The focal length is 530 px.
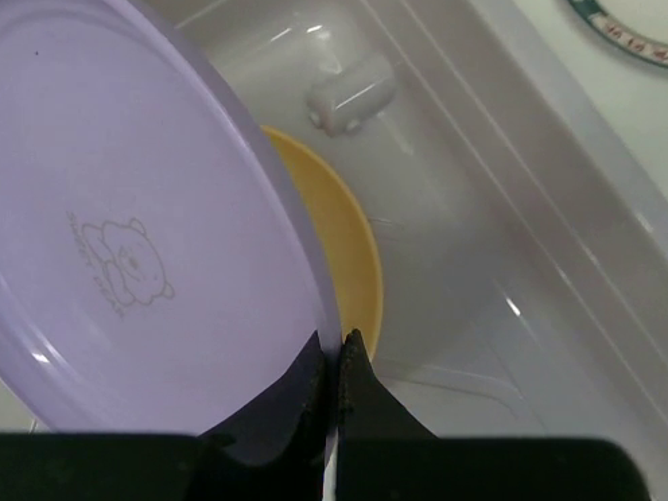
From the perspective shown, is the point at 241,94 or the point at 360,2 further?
the point at 241,94

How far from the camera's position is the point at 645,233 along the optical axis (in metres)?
0.189

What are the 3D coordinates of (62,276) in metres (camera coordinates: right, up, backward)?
(-0.097, -0.010, -0.192)

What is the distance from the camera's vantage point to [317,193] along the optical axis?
0.955ft

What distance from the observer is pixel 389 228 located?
0.303 metres

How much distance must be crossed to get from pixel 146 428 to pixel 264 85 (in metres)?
0.216

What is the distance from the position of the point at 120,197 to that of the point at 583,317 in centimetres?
21.9

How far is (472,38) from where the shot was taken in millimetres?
225

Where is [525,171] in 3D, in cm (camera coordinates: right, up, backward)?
(8.8, 3.6, -24.1)

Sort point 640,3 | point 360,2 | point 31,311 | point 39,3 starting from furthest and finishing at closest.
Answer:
1. point 640,3
2. point 360,2
3. point 31,311
4. point 39,3

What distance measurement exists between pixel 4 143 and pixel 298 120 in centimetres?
17.3

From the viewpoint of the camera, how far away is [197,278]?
0.158 metres

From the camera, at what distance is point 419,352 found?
28.8 centimetres

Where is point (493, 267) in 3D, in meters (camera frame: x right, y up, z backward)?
(0.089, -0.010, -0.292)

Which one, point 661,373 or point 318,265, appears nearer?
point 318,265

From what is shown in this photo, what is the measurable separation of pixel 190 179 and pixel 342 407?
80 millimetres

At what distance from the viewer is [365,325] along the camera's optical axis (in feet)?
0.880

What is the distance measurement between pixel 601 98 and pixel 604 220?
5.53 inches

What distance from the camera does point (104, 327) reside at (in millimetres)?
193

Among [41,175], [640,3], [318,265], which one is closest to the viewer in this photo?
[318,265]

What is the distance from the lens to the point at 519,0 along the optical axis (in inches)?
12.97

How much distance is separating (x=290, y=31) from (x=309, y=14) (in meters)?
0.015

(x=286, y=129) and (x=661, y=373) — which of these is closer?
(x=661, y=373)
